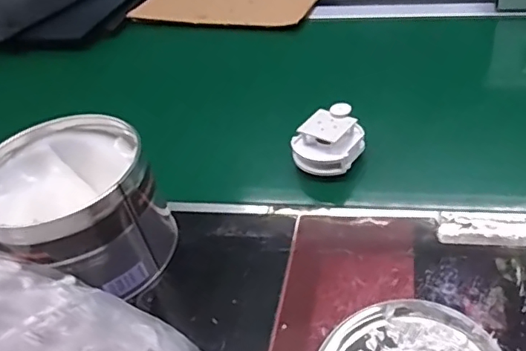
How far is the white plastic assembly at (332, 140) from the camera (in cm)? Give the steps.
Edge pixels: (290, 142), (365, 142)
Real size ~ 7.3 cm
Apparent size = 365 - 290 = 75 px
Focal length ~ 540 px
Depth = focal length * real size / apparent size = 540 * 7.3 / 75 = 52.6 cm
